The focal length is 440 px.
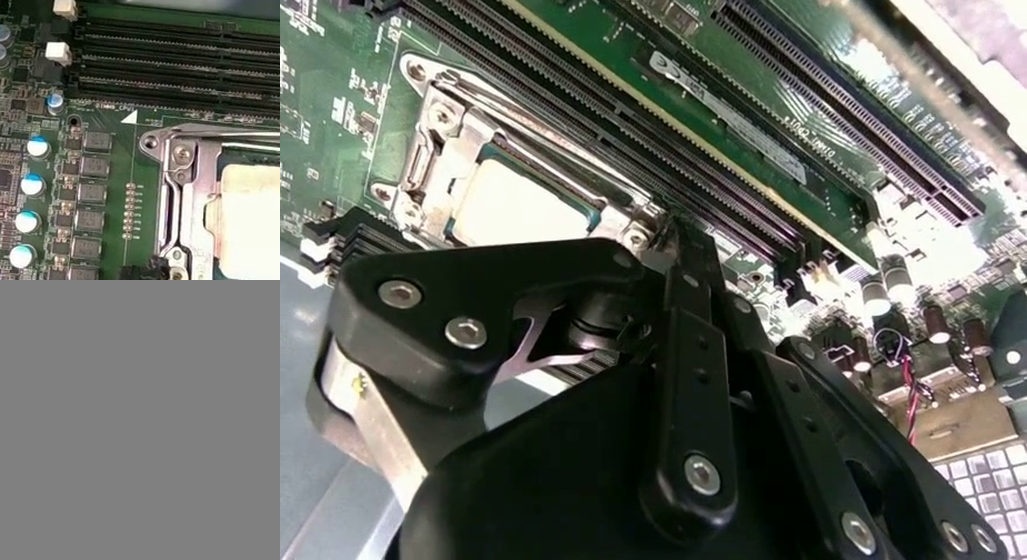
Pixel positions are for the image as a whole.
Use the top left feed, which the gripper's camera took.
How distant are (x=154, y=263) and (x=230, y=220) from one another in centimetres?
3.3

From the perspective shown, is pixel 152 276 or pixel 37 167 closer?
pixel 152 276

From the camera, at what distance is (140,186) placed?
178 mm

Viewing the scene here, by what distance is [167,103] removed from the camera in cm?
18.7

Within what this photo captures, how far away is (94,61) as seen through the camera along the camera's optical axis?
0.18 meters

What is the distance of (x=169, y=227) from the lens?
0.17 m

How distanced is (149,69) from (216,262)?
0.268ft

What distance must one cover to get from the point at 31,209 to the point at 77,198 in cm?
1.9

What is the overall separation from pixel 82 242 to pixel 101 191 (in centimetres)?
2.0

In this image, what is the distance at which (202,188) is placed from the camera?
17.5cm

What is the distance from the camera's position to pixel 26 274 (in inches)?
6.58

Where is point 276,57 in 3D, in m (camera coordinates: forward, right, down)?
(0.195, 0.059, -0.036)

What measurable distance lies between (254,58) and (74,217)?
0.10m

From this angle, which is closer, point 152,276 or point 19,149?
point 152,276

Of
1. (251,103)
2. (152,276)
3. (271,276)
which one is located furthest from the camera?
(251,103)

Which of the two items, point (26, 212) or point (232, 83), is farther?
point (232, 83)

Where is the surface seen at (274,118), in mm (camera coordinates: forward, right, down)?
(189, 57, -9)

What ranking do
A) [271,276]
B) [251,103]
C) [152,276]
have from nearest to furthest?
[152,276], [271,276], [251,103]

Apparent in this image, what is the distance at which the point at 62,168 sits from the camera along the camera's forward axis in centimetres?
17.7

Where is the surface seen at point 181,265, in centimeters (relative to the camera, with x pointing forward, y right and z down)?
(16.9, 1.5, 4.7)

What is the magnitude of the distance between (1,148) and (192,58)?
3.49 inches

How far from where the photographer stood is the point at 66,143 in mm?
179

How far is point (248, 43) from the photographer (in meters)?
0.19
